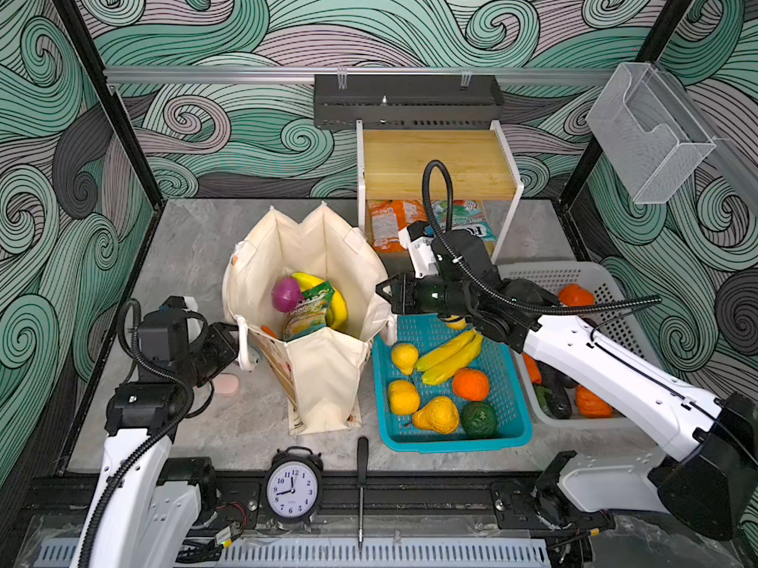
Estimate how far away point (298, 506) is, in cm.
72.7
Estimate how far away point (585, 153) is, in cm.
114.0
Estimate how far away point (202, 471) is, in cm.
66.2
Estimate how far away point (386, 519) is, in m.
0.736
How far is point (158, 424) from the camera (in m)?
0.507
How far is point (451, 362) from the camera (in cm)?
89.9
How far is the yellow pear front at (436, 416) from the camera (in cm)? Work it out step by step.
Real span: about 8.6 cm
Edge pixels: (413, 416), (460, 416)
Span in the image = 460 - 413 = 47 px
Focal length: about 430 px
Depth = focal length * real span / span in the image = 430 * 8.6 / 47 = 78.7 cm
